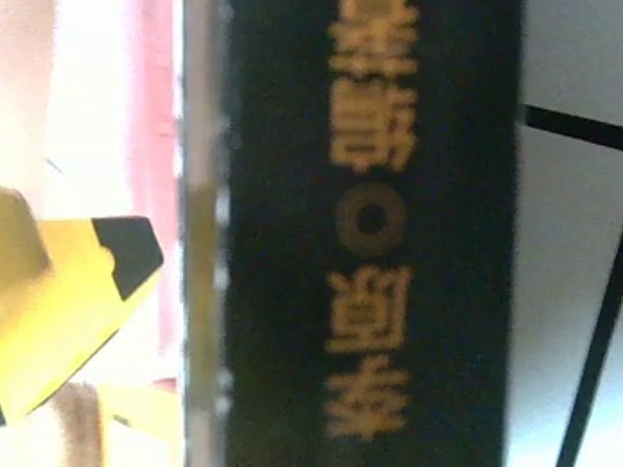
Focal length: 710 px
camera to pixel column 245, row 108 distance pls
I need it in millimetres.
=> 44 mm or so.
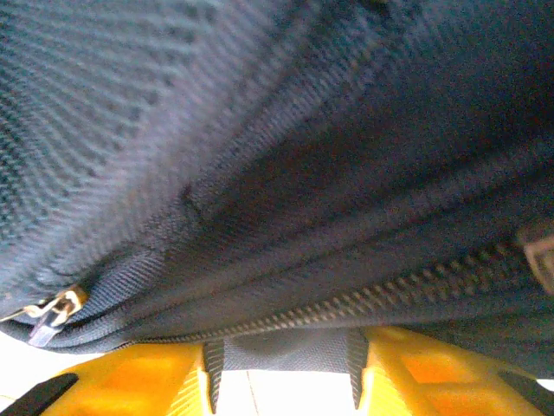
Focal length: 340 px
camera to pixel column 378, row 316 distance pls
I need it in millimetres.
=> 72 mm or so.
